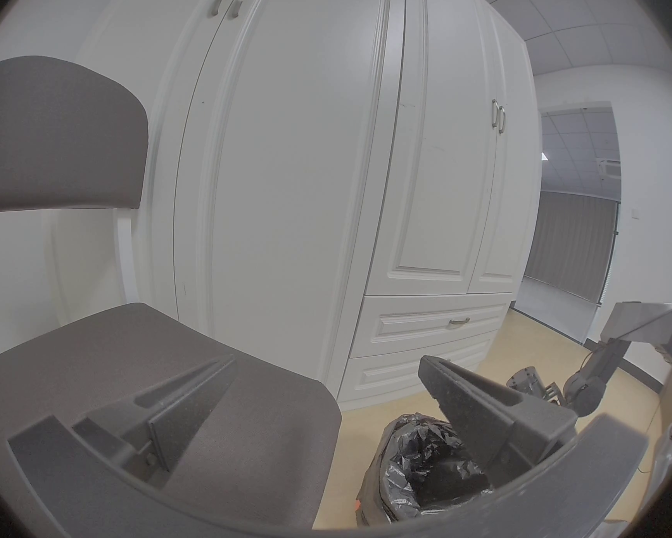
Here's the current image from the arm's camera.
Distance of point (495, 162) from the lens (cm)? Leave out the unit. 48.6
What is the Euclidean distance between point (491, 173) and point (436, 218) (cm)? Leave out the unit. 28.6
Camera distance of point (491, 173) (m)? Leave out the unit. 0.491
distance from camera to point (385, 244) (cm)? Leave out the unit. 43.8
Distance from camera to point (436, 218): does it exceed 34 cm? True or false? true
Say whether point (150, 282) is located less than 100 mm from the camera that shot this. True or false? false
